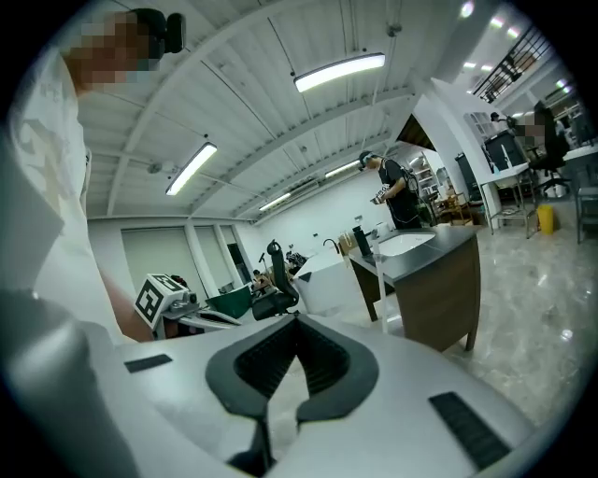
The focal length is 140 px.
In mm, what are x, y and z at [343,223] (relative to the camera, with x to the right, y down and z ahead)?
(1487, -675, 4595)

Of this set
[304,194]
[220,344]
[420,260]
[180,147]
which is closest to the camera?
[220,344]

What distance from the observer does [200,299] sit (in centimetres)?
276.0

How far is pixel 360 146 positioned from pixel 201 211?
4.595 metres

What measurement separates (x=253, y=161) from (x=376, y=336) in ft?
9.660

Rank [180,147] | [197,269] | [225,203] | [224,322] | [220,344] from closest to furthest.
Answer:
[220,344] < [224,322] < [180,147] < [197,269] < [225,203]

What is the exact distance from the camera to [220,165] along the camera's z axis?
89.03 inches

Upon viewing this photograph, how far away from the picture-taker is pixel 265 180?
3.515 meters

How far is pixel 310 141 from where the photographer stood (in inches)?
103.24

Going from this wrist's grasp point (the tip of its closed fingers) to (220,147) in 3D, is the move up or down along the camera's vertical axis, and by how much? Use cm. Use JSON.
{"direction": "up", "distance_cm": 163.2}

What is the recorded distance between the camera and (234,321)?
225 mm

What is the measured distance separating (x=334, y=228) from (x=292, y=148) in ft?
9.305

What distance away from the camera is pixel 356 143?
3163 millimetres

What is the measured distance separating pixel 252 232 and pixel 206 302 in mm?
3131

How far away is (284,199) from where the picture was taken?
4459mm

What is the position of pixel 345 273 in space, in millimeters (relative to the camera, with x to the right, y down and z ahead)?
(575, 368, 1693)

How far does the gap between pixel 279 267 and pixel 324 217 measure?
3.483 metres

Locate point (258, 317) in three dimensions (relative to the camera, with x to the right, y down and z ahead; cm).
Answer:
(-42.9, 78.4, 136.0)

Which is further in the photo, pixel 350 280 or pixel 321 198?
pixel 321 198

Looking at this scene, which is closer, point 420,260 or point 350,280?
point 420,260

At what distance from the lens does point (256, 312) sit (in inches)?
57.71

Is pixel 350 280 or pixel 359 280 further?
pixel 350 280

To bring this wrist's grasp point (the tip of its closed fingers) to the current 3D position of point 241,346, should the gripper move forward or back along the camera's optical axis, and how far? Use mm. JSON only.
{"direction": "back", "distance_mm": 48}

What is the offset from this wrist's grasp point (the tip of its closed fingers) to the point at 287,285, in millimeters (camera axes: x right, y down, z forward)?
(-127, 422, 1463)

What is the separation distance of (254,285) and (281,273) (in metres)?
2.490

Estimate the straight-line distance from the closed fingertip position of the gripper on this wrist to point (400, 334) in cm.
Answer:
127.2

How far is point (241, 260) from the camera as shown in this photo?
462.2cm
